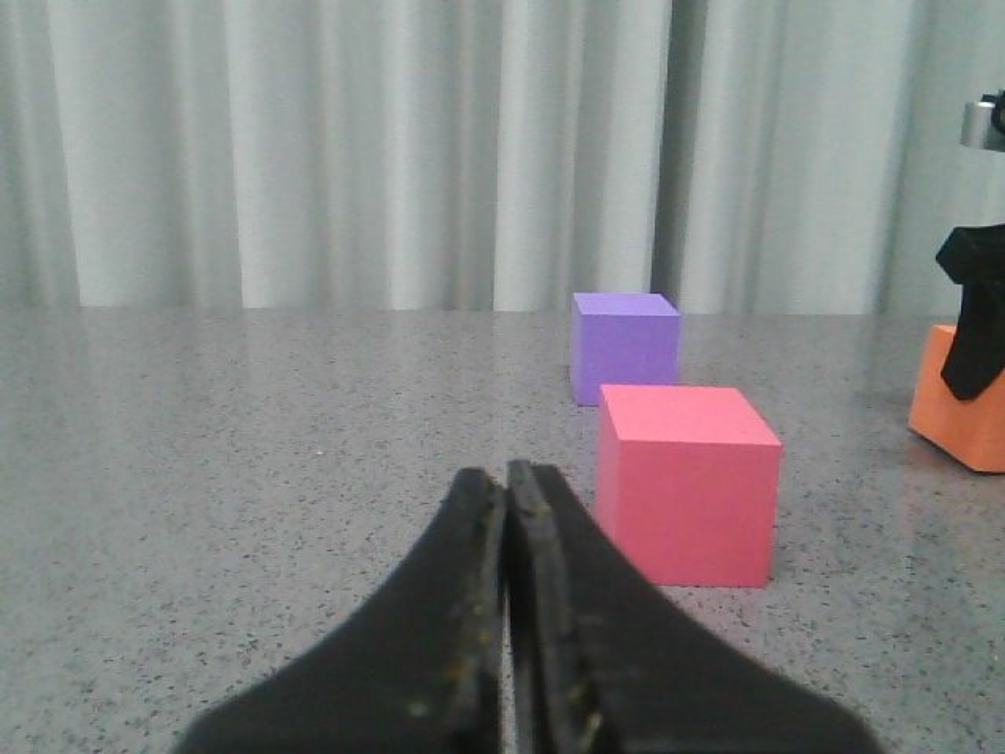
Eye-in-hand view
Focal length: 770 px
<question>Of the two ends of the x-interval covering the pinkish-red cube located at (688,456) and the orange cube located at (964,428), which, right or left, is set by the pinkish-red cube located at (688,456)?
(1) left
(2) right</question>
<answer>(1) left</answer>
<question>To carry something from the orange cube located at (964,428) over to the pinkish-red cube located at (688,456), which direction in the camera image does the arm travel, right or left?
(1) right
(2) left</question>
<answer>(2) left</answer>
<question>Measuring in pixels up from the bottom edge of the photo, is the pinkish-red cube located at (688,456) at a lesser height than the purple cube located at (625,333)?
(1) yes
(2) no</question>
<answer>(1) yes</answer>
